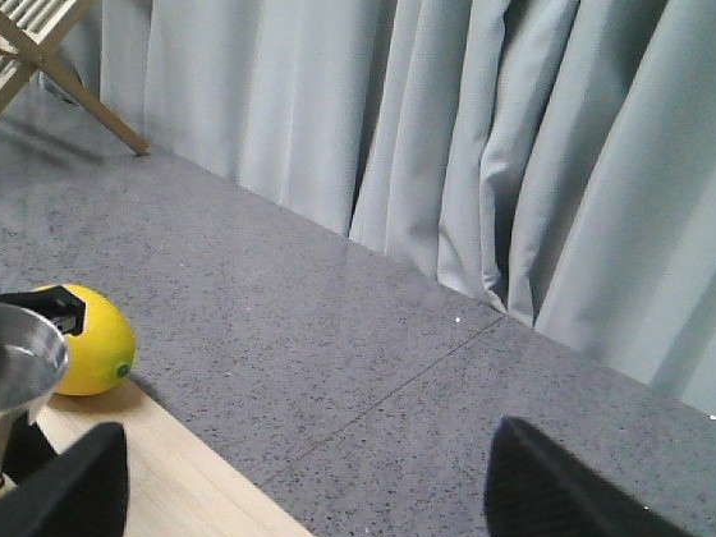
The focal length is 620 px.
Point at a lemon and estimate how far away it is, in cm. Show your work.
Pixel: (102, 352)
Endpoints: (94, 394), (99, 293)
Size in pixels = sqrt((99 - 94)**2 + (394 - 293)**2) = 101 px
True size ~ 6.0 cm
Distance from the camera = focal length * true size / size in pixels = 620 * 6.0 / 101 = 36.8 cm
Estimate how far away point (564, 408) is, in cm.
49.1
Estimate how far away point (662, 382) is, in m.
0.545
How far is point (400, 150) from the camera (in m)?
0.611
